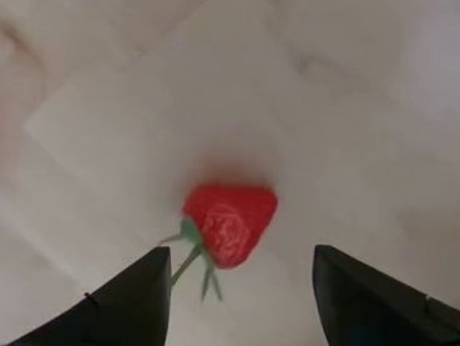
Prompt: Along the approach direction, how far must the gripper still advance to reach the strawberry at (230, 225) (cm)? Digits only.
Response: 3.1

